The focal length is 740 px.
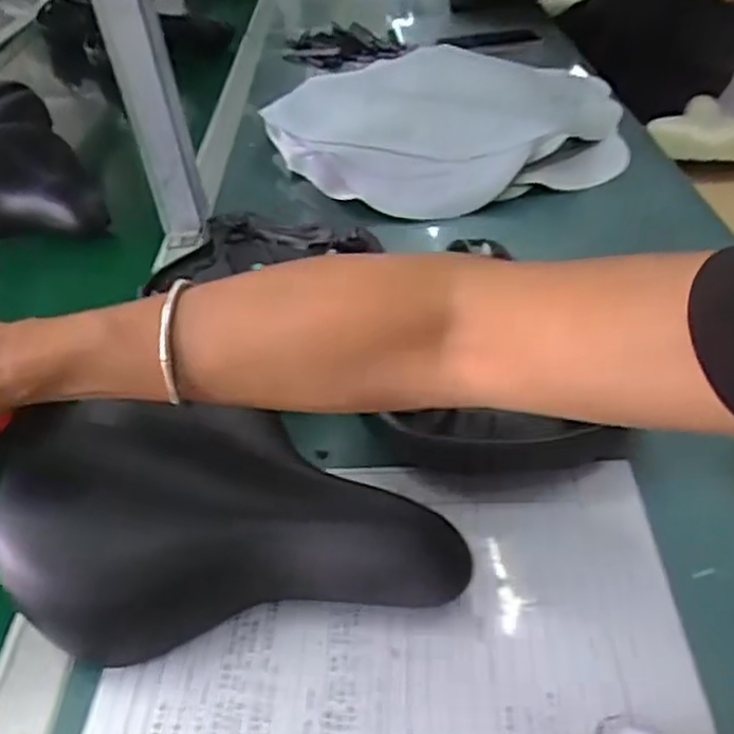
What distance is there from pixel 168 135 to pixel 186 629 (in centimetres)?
46.6

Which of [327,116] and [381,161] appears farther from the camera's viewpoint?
[327,116]

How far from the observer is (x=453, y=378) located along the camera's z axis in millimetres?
322

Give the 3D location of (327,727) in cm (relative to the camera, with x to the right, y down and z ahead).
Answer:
(-1.9, 17.2, 35.3)

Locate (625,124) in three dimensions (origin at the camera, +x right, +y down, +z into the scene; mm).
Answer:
(317, -298, 910)

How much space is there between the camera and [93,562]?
0.377m

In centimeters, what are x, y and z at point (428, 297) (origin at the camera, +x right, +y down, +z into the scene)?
(2.6, -2.9, 31.3)

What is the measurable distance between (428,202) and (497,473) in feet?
1.201

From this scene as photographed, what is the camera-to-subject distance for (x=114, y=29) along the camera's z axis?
634mm

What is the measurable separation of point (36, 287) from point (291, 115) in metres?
0.356

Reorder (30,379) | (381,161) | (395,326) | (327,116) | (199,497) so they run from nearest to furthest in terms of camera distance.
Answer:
1. (395,326)
2. (30,379)
3. (199,497)
4. (381,161)
5. (327,116)

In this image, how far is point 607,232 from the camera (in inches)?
31.88

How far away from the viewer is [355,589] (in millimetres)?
391

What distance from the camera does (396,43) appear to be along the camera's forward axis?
119.9 cm

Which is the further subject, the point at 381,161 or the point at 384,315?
the point at 381,161

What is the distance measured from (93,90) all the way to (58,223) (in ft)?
2.923

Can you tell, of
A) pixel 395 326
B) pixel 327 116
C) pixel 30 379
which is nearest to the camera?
pixel 395 326

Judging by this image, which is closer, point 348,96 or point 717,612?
point 717,612

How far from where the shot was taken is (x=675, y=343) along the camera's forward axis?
0.240m

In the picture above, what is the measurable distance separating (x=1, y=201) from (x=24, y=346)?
0.503 metres

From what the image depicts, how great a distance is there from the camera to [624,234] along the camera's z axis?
32.11 inches

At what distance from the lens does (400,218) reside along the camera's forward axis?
74.9 cm

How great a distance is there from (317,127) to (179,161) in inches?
8.54
